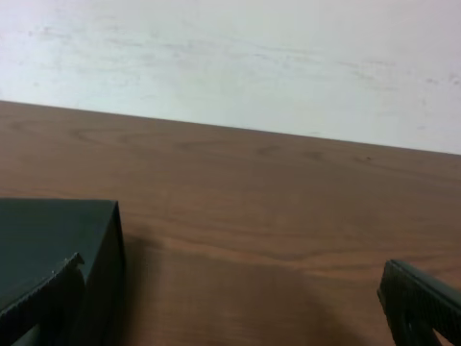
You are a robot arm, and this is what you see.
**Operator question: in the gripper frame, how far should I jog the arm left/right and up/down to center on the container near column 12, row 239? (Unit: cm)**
Move the gripper 15.4 centimetres left and 6.2 centimetres down.

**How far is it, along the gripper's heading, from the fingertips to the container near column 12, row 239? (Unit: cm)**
Looks like 10.4 centimetres.

